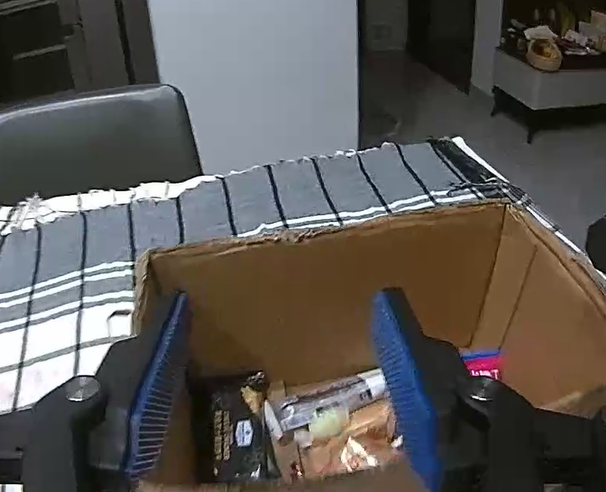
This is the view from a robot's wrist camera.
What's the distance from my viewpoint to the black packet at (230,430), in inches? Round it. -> 12 in
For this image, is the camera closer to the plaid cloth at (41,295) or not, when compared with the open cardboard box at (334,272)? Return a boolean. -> false
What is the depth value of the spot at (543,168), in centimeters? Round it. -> 198 cm
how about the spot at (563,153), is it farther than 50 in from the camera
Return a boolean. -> true
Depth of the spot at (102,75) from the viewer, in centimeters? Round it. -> 136 cm
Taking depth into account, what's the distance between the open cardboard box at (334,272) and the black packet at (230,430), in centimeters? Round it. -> 13 cm
